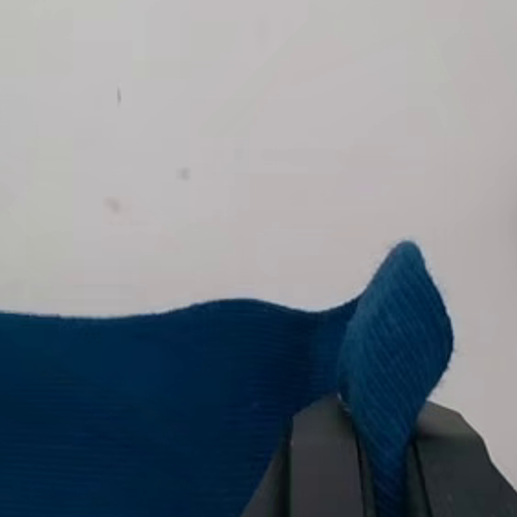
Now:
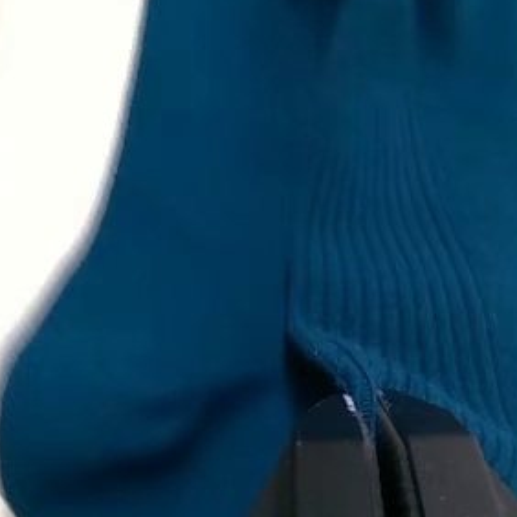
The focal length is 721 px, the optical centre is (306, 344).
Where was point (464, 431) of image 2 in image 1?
on the gripper
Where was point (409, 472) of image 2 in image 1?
on the gripper
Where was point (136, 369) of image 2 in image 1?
out of view
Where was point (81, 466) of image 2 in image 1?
out of view
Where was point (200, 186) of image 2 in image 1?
out of view
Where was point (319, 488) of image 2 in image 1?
on the gripper
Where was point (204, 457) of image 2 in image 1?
out of view
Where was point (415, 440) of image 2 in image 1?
on the gripper
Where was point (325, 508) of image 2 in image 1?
on the gripper
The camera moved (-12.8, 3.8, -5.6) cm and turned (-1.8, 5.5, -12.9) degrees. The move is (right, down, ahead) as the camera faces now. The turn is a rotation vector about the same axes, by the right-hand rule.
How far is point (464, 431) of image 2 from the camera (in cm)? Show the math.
Same point in image 1: it moves with the camera, so can't triangulate
Depth ≈ 7.9 cm
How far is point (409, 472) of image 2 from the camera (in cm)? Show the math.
Same point in image 1: it moves with the camera, so can't triangulate
Depth ≈ 7.3 cm
